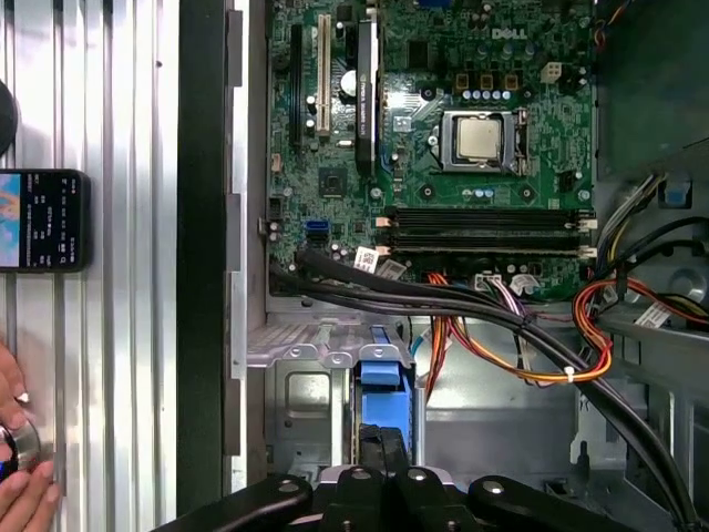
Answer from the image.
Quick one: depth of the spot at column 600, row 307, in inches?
That's 12.5 inches.

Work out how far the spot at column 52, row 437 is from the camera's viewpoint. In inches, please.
The camera is 13.8 inches from the spot at column 52, row 437.

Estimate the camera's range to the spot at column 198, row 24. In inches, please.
Somewhere near 6.8 inches.

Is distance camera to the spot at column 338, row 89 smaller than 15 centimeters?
nope

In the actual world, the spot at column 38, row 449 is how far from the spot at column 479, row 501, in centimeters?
It's about 38.6 centimeters.

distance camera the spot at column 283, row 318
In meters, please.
Roughly 0.337 meters.

